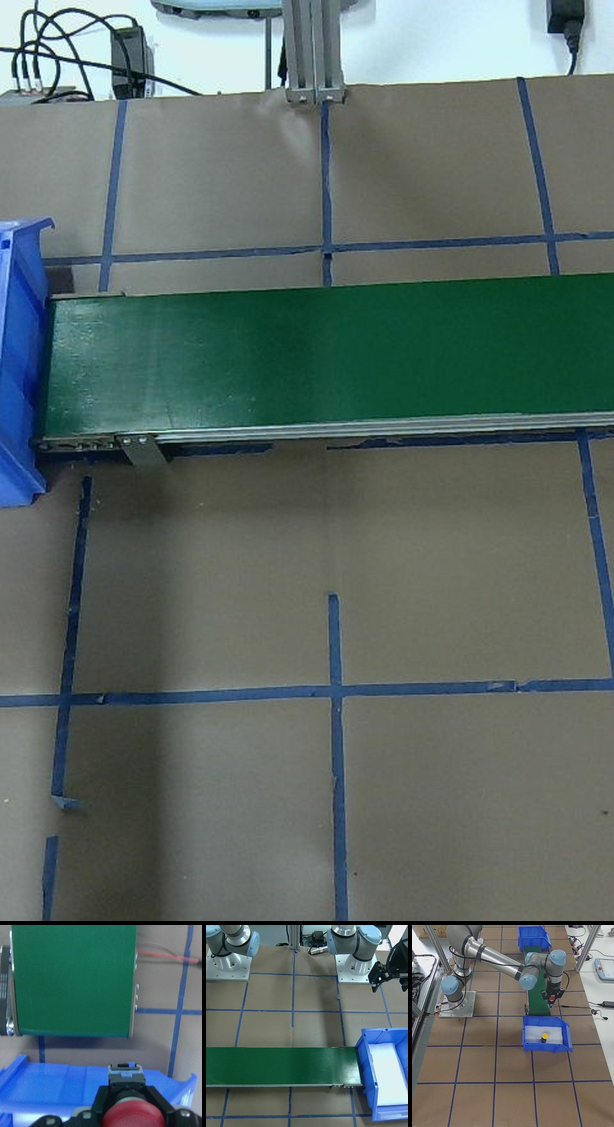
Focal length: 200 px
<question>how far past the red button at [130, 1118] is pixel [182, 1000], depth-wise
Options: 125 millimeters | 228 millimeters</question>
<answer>228 millimeters</answer>
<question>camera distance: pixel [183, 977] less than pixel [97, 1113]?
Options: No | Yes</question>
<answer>No</answer>
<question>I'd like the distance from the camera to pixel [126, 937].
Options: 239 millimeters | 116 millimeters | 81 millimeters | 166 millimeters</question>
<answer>239 millimeters</answer>
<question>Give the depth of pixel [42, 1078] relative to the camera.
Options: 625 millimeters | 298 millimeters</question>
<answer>298 millimeters</answer>
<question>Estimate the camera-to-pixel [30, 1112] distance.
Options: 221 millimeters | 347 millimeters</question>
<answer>221 millimeters</answer>
